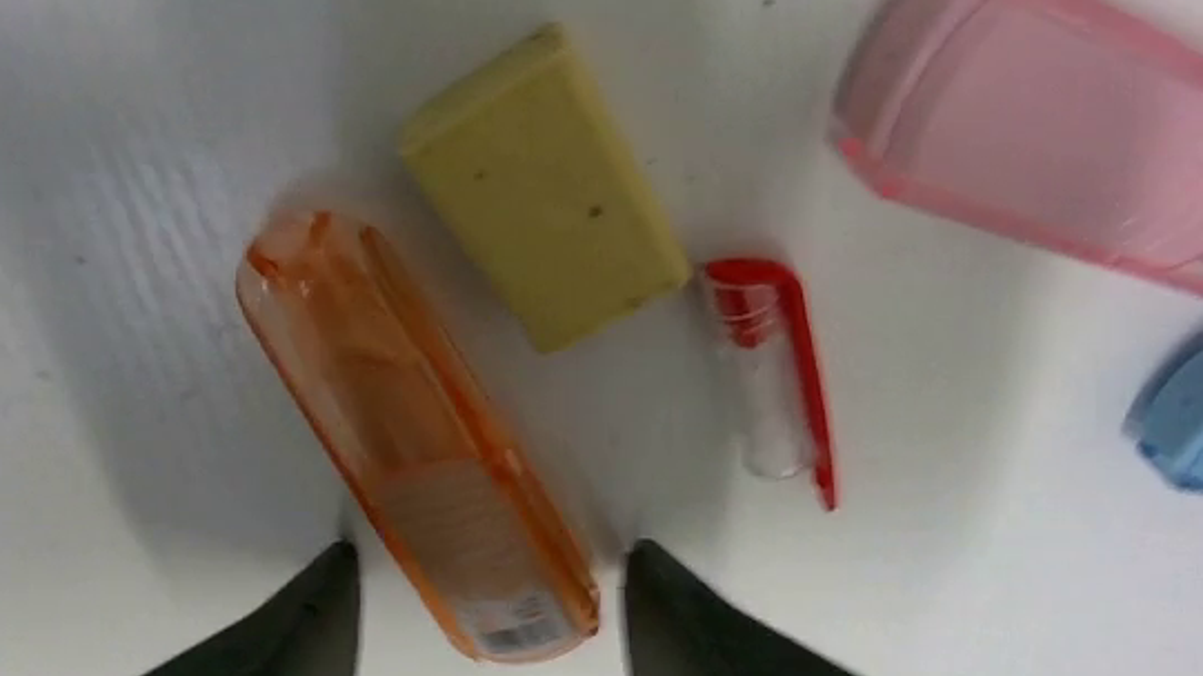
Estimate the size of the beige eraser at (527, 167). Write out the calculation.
Physical span ≈ 3.3 cm
Edge pixels: (472, 77), (618, 316)
Span in pixels = √((618 - 472)² + (316 - 77)²) = 280 px
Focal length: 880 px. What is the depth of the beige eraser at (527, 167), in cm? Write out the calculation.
Depth = focal length · physical span / span in pixels = 880 · 3.3 / 280 = 10.4 cm
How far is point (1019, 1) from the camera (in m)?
0.094
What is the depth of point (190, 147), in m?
0.105
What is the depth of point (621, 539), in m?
0.149
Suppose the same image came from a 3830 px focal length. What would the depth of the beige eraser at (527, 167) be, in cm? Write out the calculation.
Depth = focal length · physical span / span in pixels = 3830 · 3.3 / 280 = 45.1 cm
